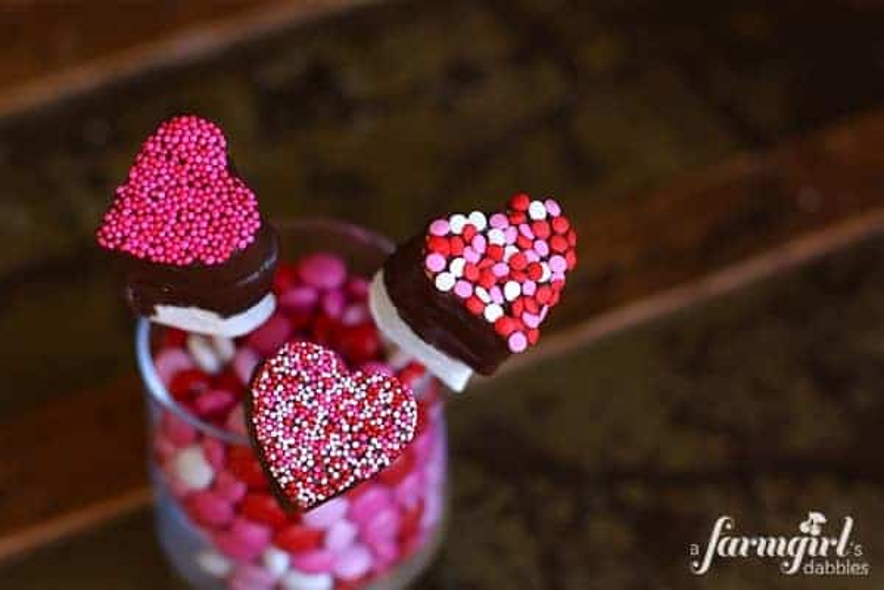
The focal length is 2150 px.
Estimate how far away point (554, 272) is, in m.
0.505
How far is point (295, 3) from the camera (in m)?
0.721
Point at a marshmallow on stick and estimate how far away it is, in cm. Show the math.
Position in the image: (192, 236)
Opposite edges: (159, 127), (224, 334)
Size in pixels = sqrt((224 - 159)^2 + (334 - 127)^2) = 217 px
Real size: about 5.0 cm
Depth = focal length * real size / size in pixels = 2150 * 5.0 / 217 = 49.5 cm
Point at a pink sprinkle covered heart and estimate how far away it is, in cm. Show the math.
Position in the image: (324, 424)
Opposite edges: (248, 418), (414, 429)
Size in pixels = sqrt((414 - 248)^2 + (429 - 418)^2) = 166 px
Real size: about 3.9 cm
Depth = focal length * real size / size in pixels = 2150 * 3.9 / 166 = 50.5 cm
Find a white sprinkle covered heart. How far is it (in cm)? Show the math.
Position in the image: (504, 264)
Opposite edges: (425, 250), (565, 276)
Size in pixels = sqrt((565 - 425)^2 + (276 - 250)^2) = 142 px
Real size: about 3.3 cm
Depth = focal length * real size / size in pixels = 2150 * 3.3 / 142 = 50.0 cm
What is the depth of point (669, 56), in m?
0.731
